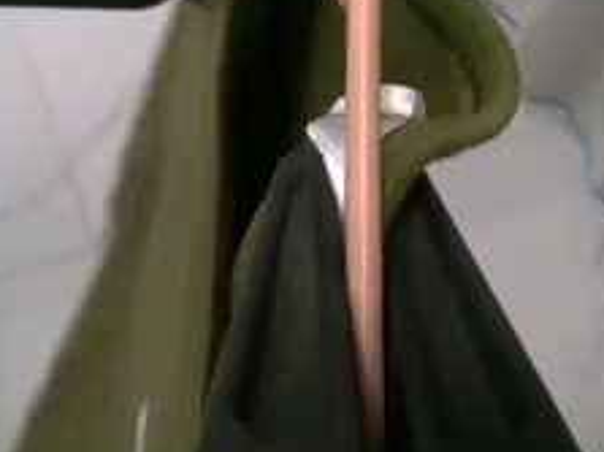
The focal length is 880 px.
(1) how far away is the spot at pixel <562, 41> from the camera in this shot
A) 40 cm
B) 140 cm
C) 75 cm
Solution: B
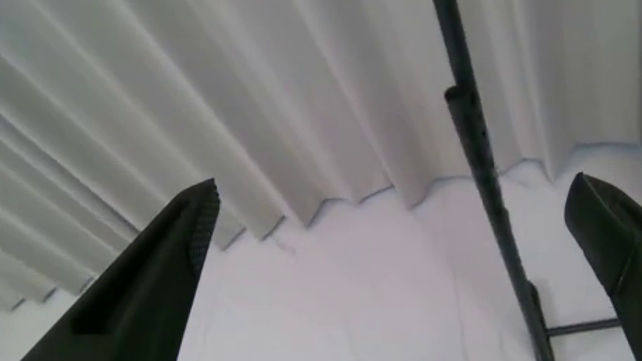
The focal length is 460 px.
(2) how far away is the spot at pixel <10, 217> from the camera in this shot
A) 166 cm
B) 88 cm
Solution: A
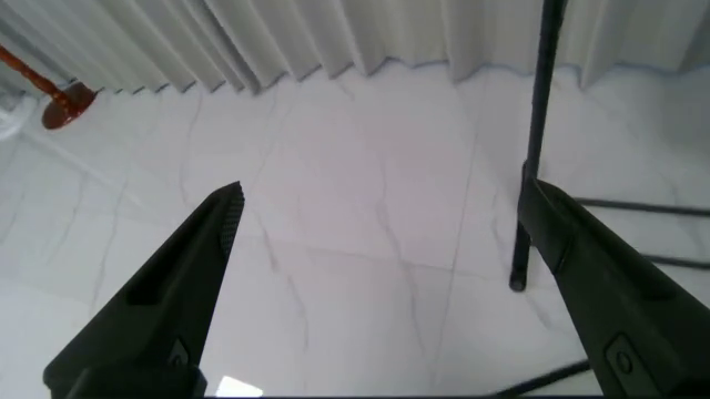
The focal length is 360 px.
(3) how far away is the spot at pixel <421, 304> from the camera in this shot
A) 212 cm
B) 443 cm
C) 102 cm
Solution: C
